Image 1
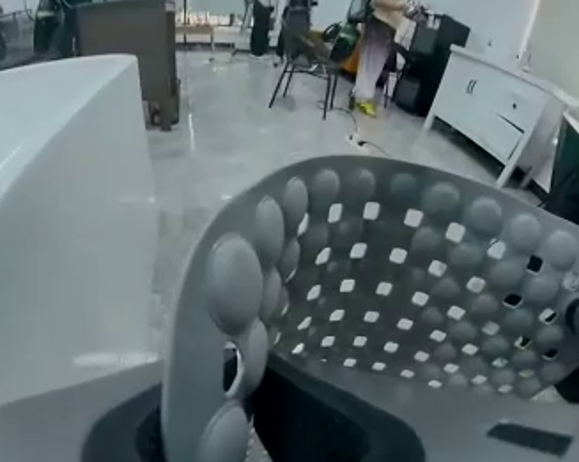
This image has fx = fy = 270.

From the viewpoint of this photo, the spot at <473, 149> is 2.3 metres away.
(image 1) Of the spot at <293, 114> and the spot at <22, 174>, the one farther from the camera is the spot at <293, 114>.
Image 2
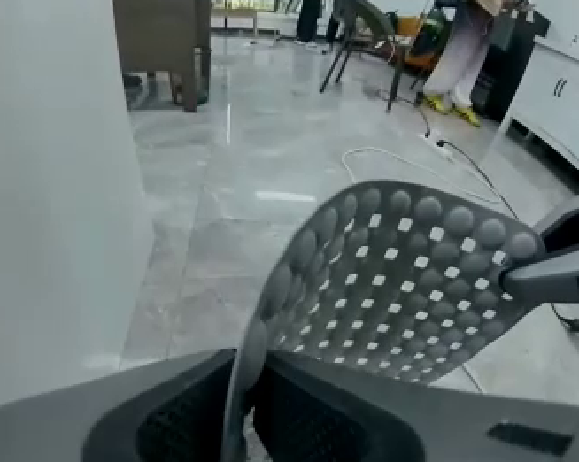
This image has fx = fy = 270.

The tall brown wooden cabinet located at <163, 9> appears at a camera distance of 0.8 metres.
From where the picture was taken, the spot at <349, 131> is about 1.2 metres away.
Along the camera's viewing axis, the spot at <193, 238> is 0.6 metres out.
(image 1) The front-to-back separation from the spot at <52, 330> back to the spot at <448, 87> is 1.9 metres.
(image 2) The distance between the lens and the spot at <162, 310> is 0.5 metres.
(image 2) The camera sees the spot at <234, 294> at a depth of 0.5 metres.
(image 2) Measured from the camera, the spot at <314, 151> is 1.0 metres away.
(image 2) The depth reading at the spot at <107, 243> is 0.3 metres.
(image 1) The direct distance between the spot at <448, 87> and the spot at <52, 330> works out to 2.9 metres.
